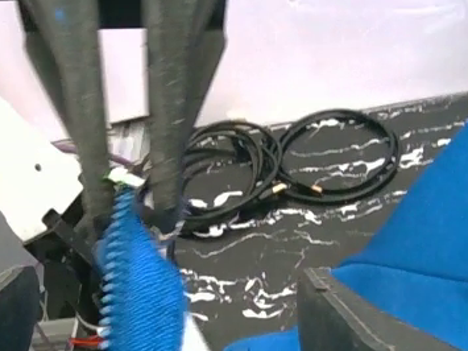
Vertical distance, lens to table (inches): 16.1
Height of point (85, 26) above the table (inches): 14.4
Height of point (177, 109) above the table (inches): 13.6
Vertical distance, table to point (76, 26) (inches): 14.4
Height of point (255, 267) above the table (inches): 0.0
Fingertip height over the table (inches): 11.9
